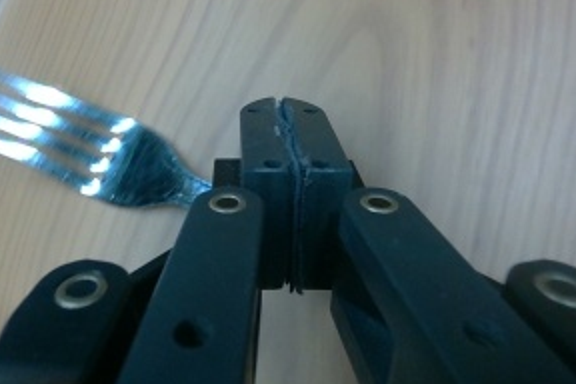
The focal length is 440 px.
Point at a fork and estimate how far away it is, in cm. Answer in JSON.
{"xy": [77, 141], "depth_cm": 13.4}
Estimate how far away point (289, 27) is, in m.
0.123
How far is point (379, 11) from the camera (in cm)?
11.6
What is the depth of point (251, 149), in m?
0.088
